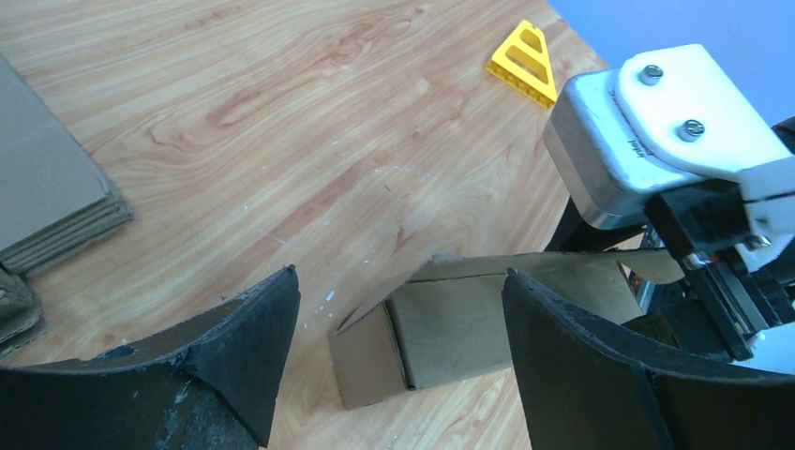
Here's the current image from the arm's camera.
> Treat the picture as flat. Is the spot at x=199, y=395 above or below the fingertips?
In the picture, the spot at x=199, y=395 is below the fingertips.
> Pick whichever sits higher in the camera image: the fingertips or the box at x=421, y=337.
In the camera image, the fingertips appear higher than the box at x=421, y=337.
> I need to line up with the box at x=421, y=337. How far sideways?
It comes to 9 mm right.
